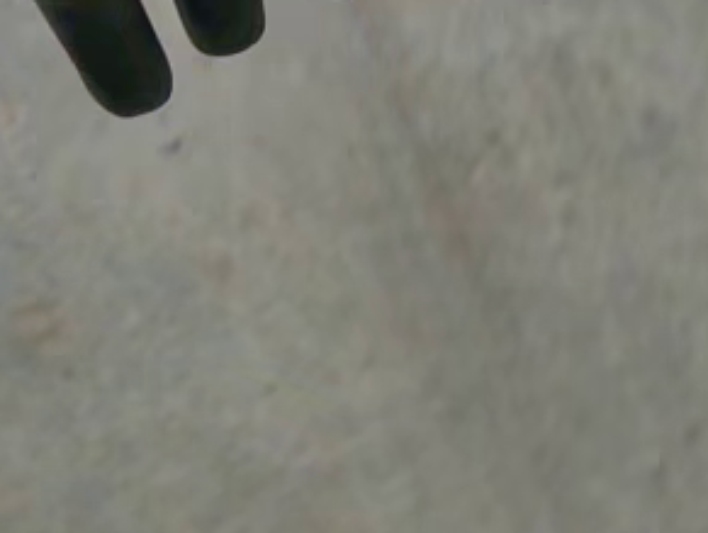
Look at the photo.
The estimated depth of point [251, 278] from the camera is 0.648 m.
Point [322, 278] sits 0.655 m from the camera.
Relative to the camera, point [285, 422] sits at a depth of 0.636 m.
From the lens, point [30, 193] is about 0.635 m away.
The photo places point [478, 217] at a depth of 0.680 m.
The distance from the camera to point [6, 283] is 0.624 m.
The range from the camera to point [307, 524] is 0.628 m.
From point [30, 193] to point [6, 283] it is 0.058 m.
